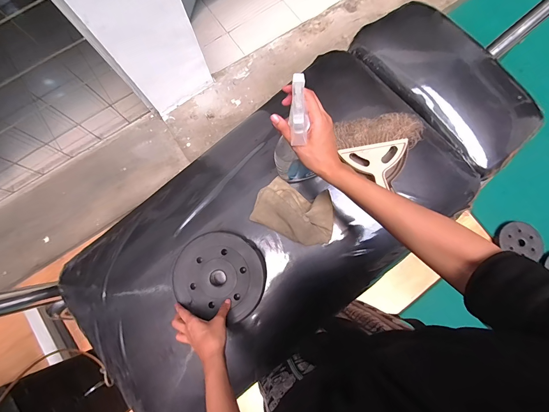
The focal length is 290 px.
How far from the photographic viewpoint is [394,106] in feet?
2.130

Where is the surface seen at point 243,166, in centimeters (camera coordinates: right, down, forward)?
(-6.7, -8.4, 62.2)

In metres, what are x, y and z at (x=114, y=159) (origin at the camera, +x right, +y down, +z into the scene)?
(-0.700, -0.205, 1.283)

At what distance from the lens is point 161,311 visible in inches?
23.54

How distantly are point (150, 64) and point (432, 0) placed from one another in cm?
132.0

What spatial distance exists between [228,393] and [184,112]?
1.148 metres

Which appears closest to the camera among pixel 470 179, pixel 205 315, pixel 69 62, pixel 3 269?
pixel 205 315

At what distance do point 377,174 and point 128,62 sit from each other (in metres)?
0.917

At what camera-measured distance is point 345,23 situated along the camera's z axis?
1355 mm

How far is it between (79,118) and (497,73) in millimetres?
2064

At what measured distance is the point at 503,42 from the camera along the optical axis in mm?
790

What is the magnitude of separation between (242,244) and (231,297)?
0.320ft

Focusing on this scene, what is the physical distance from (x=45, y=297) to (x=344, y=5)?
160.4 centimetres

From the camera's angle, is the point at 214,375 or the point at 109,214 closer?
the point at 214,375

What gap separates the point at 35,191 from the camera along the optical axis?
123.0 cm

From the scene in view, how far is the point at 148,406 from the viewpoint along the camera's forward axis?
1.906ft

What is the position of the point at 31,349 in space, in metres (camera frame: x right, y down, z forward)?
(-0.943, 0.555, 1.135)

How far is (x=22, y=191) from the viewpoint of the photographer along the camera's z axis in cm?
123.1

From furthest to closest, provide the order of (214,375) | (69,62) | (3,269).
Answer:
1. (69,62)
2. (3,269)
3. (214,375)

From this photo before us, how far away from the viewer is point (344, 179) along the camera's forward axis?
15.89 inches

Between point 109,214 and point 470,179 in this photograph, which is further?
point 109,214

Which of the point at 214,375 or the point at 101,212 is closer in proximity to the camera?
the point at 214,375

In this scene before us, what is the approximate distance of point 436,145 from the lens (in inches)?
24.52
